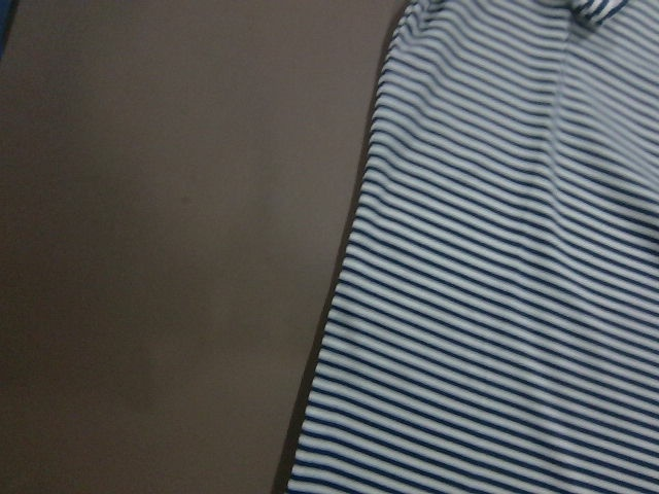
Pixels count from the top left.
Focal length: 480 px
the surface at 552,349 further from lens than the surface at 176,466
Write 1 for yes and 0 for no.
1
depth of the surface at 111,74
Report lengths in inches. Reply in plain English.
9 inches or so.
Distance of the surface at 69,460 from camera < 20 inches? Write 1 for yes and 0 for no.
1
